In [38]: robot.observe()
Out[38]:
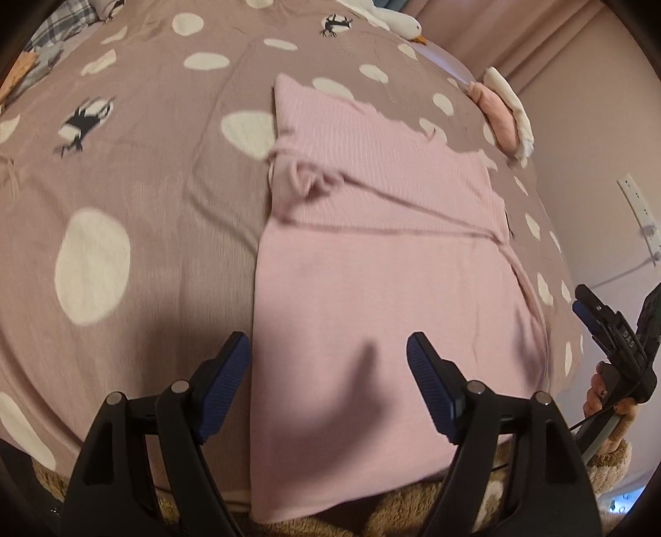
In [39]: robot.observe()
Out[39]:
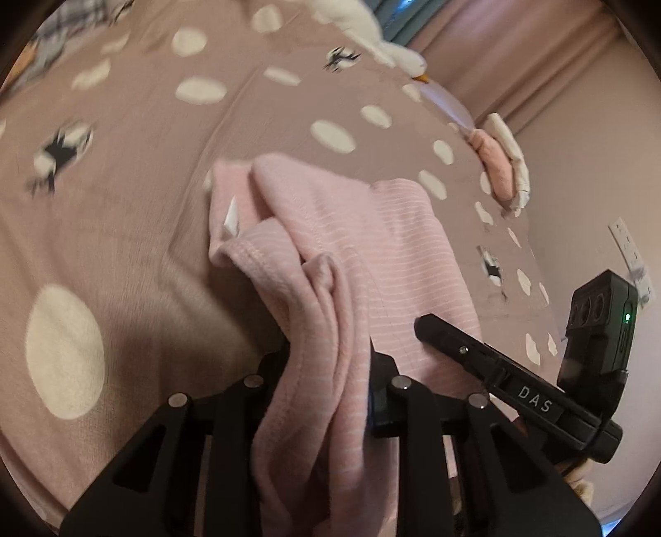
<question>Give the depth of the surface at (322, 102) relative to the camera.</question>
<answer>About 363 millimetres.</answer>
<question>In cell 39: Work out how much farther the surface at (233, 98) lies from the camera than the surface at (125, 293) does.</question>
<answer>About 145 millimetres.</answer>
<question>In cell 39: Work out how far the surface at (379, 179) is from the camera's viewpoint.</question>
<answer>About 316 millimetres.</answer>
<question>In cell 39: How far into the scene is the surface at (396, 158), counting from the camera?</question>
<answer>About 389 millimetres.</answer>
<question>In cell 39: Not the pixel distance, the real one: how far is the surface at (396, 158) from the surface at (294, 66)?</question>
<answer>About 282 millimetres.</answer>
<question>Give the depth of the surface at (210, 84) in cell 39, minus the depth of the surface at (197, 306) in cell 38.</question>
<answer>123 millimetres.</answer>
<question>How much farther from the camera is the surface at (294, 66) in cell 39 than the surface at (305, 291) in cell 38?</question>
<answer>227 millimetres.</answer>
